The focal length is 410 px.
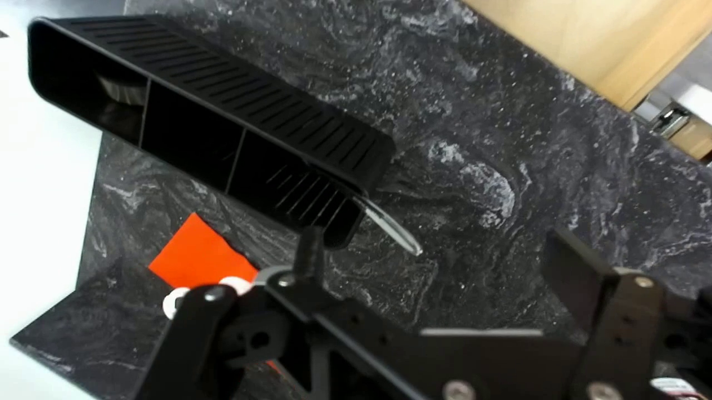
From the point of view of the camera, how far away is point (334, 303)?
99mm

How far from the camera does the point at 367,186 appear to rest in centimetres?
27.6

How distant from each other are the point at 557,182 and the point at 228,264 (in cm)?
36.9

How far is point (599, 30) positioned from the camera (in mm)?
407

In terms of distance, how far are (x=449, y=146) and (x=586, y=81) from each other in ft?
0.656

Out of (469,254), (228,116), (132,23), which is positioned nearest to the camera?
(228,116)

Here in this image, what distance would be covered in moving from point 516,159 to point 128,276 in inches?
20.70

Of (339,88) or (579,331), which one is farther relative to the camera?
(579,331)

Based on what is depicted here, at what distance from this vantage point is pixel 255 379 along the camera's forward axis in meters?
0.569

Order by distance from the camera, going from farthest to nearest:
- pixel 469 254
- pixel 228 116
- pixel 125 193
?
1. pixel 125 193
2. pixel 469 254
3. pixel 228 116

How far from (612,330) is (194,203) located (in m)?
0.451

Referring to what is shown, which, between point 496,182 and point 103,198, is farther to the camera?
point 103,198

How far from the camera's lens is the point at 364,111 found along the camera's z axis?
1.170 feet

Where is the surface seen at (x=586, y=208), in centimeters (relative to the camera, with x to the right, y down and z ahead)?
(18.9, 0.6, 33.9)

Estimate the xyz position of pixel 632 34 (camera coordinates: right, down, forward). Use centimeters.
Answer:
(26.8, -16.3, 40.0)

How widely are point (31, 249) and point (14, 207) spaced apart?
0.236ft

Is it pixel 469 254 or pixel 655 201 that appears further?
pixel 469 254

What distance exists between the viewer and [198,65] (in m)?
0.311

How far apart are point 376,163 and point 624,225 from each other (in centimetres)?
21.4

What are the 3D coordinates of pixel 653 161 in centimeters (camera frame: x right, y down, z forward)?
(22.3, -3.0, 30.9)

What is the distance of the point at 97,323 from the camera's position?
1.969 ft

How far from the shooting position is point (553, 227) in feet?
1.164

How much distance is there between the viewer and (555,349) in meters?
0.092
